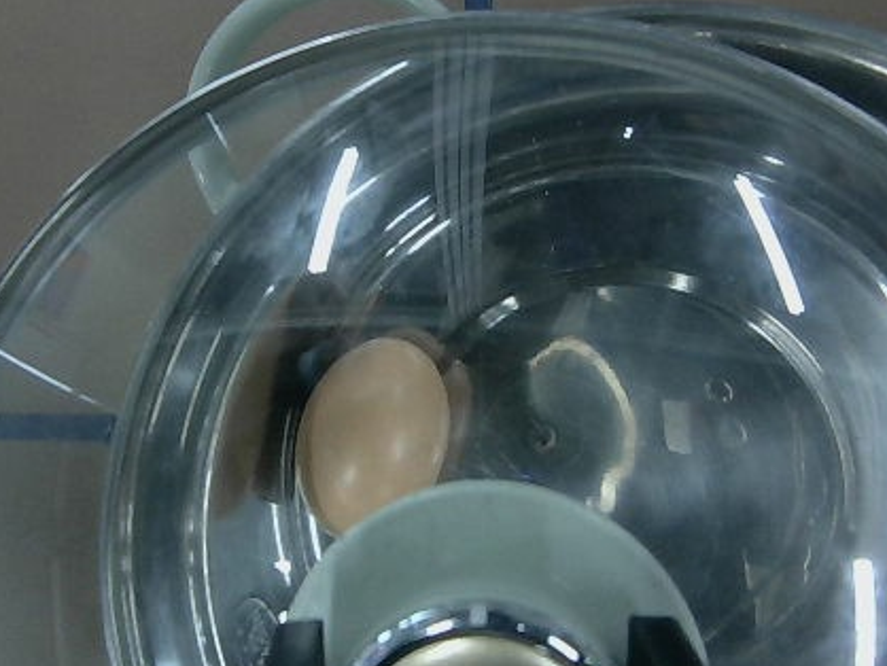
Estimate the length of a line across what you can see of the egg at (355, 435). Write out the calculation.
True span ≈ 4.6 cm
Edges: (298, 467), (443, 389)
Span in pixels = √((443 − 298)² + (467 − 389)²) = 165 px
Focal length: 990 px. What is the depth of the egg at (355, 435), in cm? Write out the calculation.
Depth = focal length × true span ÷ span in pixels = 990 × 4.6 ÷ 165 = 27.6 cm
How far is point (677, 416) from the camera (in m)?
0.28
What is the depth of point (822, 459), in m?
0.26
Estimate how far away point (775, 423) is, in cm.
26.3
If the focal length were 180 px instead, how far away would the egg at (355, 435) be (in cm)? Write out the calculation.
Depth = focal length × true span ÷ span in pixels = 180 × 4.6 ÷ 165 = 5.0 cm
